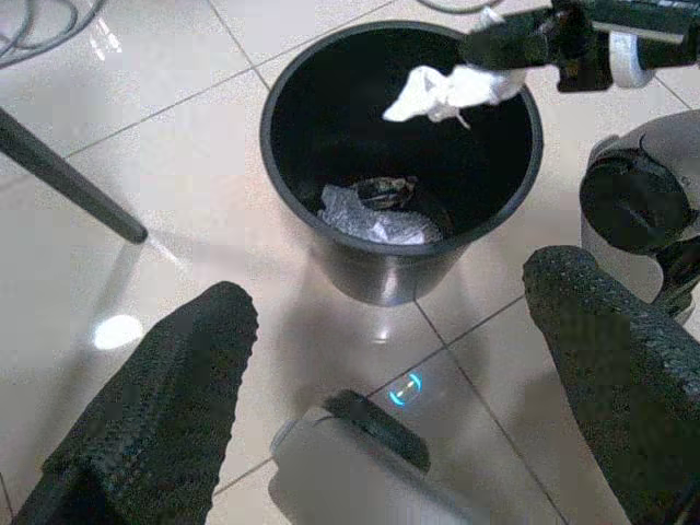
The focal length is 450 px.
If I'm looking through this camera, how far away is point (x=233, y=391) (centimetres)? Around 8.8 cm.
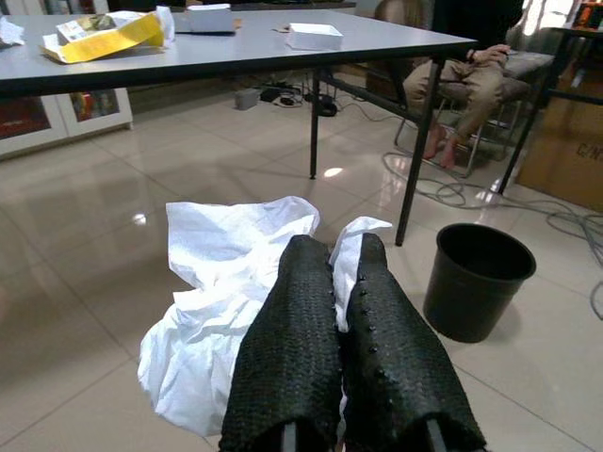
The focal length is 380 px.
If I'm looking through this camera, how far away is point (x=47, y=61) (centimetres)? Around 66.6 cm.
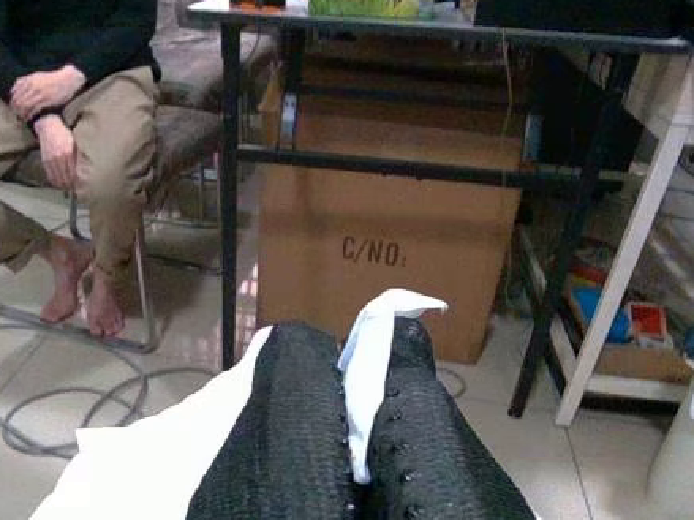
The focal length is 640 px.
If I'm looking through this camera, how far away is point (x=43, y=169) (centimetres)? Around 114.5 cm.
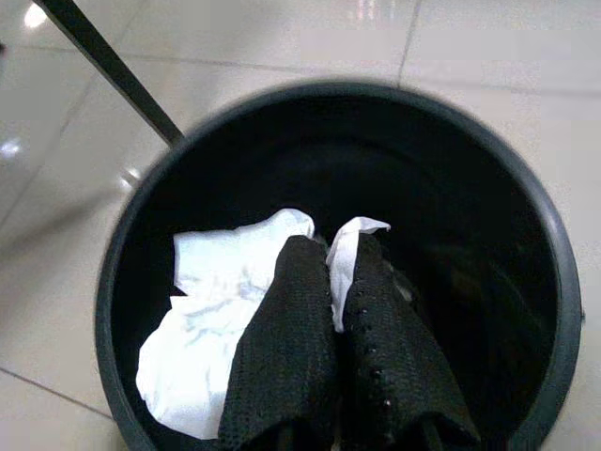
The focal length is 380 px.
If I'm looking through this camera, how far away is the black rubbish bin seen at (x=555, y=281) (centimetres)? Around 16.6 cm.
